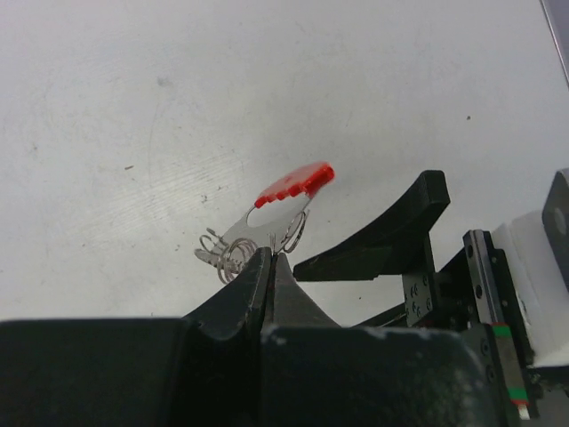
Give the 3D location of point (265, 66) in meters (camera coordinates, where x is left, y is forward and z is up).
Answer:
(0.025, 0.508, 0.220)

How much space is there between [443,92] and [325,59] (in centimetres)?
19.5

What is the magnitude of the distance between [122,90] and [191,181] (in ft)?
0.512

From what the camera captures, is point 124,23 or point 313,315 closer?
point 313,315

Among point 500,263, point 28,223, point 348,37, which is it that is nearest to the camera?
point 500,263

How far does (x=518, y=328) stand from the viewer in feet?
0.455

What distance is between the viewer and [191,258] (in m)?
0.501

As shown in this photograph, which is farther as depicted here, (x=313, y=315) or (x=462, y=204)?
(x=462, y=204)

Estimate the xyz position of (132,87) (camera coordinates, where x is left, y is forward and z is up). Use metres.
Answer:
(0.209, 0.482, 0.181)

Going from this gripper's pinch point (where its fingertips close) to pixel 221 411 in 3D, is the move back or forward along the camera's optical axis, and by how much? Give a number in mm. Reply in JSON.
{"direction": "back", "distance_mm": 91}

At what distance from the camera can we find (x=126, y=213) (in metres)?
0.487

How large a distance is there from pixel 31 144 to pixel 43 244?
5.34 inches

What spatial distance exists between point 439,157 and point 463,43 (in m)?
0.188

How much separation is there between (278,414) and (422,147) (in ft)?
1.894

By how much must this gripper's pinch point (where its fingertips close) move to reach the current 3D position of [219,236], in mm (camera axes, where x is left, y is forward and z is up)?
(87, 357, -10)

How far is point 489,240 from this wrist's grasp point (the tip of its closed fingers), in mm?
102

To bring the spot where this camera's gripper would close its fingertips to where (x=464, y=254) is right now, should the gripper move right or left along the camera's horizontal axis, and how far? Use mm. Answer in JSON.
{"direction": "right", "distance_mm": 90}

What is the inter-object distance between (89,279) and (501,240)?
0.497 m

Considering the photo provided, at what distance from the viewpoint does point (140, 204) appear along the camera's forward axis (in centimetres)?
48.9

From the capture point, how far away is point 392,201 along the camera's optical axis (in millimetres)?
543

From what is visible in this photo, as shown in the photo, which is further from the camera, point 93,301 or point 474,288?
point 93,301

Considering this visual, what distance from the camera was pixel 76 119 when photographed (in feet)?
1.554

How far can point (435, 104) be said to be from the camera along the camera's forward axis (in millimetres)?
548

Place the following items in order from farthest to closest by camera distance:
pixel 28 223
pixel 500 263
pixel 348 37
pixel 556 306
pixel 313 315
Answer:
pixel 348 37, pixel 28 223, pixel 500 263, pixel 556 306, pixel 313 315

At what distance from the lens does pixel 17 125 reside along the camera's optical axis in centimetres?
46.4

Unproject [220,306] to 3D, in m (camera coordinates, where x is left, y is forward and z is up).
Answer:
(0.015, 0.086, -0.022)

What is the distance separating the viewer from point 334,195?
529mm
